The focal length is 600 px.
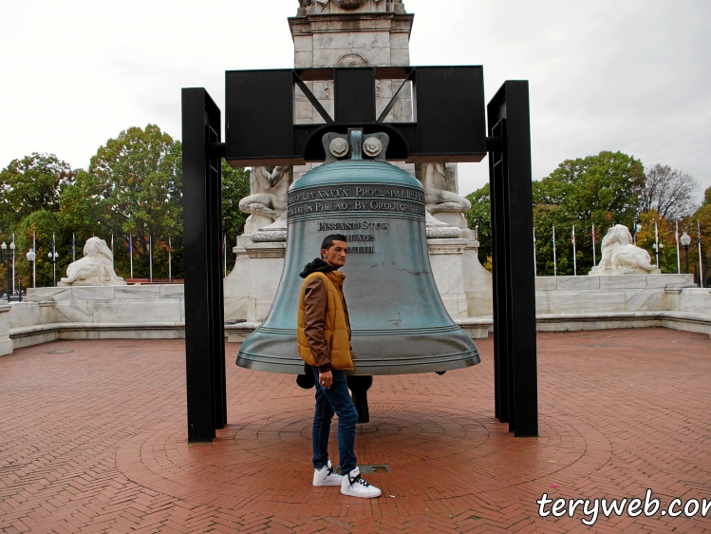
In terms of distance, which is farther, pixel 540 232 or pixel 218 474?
pixel 540 232

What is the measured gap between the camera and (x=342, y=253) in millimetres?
4218

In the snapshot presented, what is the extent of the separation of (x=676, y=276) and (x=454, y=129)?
48.0ft

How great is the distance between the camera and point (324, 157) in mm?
5701

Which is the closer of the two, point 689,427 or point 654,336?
point 689,427

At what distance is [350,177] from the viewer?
4864 millimetres

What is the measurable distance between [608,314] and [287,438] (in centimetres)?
1322

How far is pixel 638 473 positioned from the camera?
4667 millimetres

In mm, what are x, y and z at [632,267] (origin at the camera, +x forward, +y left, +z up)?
(18506, -8388, -13)

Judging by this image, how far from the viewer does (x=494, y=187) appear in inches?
248

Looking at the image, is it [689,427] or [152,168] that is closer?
[689,427]

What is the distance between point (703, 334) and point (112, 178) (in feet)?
140

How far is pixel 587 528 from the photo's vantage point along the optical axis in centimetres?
367

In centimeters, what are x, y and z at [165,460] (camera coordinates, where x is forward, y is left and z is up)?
(513, 163, -165)

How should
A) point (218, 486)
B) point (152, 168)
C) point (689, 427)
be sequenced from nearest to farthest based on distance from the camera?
point (218, 486)
point (689, 427)
point (152, 168)

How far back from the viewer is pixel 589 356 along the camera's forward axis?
11888 mm

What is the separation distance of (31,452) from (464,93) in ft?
17.1

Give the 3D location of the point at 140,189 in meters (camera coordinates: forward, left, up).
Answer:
(46.95, 16.91, 6.07)

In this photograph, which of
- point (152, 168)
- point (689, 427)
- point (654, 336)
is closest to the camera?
point (689, 427)

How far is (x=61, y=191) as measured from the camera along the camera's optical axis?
54627 millimetres

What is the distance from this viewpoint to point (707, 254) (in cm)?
5100

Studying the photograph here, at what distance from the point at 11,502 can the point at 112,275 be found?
1590 centimetres

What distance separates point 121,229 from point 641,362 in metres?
43.4
